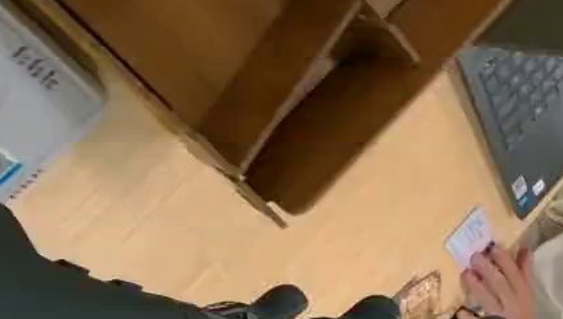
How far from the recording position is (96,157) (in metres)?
0.341

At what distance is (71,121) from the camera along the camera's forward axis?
30.8cm

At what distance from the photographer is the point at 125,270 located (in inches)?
15.02

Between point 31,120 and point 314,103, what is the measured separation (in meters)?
0.138

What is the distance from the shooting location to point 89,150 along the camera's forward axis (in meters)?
0.338

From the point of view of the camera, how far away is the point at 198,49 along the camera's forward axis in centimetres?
29.3

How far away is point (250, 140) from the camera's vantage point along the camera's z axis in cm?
26.1

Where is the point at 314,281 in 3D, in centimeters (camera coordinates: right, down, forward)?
(2.9, 10.1, 47.6)

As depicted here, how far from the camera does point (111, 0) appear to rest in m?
0.277

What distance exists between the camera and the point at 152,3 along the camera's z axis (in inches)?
11.16

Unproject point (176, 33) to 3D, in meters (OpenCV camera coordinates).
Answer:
(-0.049, -0.060, 0.290)

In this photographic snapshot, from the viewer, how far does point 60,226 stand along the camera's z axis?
13.70 inches

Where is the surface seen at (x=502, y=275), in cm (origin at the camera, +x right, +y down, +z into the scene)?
(23.7, 12.5, 58.7)
